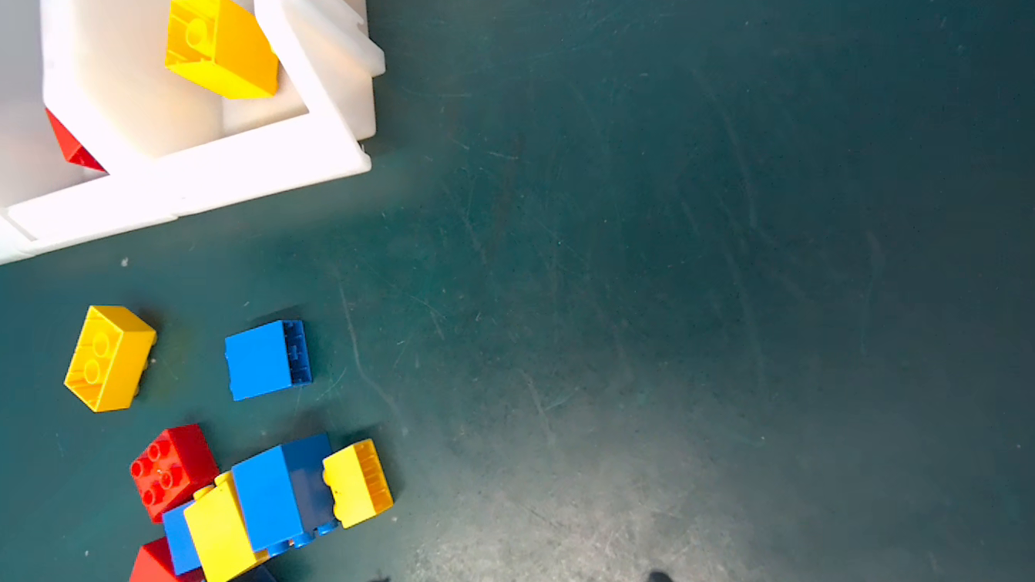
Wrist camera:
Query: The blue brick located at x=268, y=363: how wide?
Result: Around 4.0 centimetres.
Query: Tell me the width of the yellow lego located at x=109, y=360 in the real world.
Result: Around 4.0 centimetres.
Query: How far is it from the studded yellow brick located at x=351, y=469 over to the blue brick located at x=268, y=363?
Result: Around 6.8 centimetres.
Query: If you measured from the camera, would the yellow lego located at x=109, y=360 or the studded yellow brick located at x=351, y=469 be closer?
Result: The studded yellow brick.
